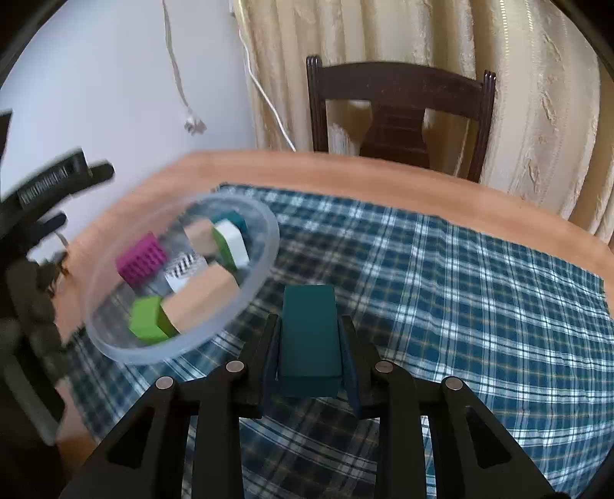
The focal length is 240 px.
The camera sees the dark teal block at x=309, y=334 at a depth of 11 cm.
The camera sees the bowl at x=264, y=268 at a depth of 17 cm.
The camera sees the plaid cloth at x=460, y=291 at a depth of 17 cm.
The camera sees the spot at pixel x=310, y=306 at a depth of 12 cm.
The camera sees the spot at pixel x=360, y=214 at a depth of 26 cm.
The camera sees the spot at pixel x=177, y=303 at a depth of 15 cm.
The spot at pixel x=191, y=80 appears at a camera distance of 49 cm.
